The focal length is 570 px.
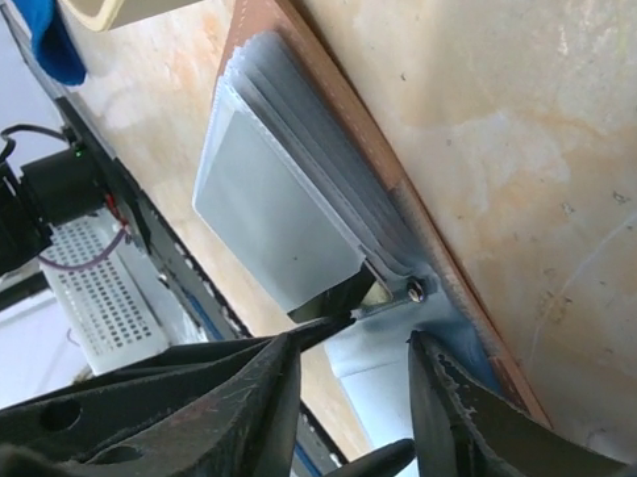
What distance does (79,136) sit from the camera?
22.25 inches

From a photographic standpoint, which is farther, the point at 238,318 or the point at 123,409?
the point at 238,318

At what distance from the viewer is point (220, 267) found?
34.3 cm

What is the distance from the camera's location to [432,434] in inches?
4.17

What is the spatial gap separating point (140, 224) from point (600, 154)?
477mm

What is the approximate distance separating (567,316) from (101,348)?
0.817 metres

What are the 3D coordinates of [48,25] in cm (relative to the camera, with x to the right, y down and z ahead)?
(-17.5, -13.8, 39.2)

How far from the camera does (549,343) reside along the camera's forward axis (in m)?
0.104

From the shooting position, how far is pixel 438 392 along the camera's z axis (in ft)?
0.329

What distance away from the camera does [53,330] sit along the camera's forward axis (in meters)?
4.173

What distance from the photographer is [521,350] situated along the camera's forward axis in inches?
4.45

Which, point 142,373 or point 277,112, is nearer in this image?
point 277,112

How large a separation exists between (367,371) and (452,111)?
10.0cm

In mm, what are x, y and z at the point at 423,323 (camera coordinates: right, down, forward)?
(26, 21, 137)

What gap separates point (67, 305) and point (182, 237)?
0.530 meters

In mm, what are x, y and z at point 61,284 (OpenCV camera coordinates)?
(-377, 69, 873)

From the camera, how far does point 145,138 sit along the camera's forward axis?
35.1 cm

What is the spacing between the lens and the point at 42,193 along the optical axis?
0.526 meters

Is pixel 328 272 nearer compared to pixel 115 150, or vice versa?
pixel 328 272

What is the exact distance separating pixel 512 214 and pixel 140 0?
71mm

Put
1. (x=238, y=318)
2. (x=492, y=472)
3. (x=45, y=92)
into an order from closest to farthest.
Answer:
(x=492, y=472) → (x=238, y=318) → (x=45, y=92)

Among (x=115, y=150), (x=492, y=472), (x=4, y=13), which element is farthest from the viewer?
(x=4, y=13)

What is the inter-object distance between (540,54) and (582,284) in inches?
1.48
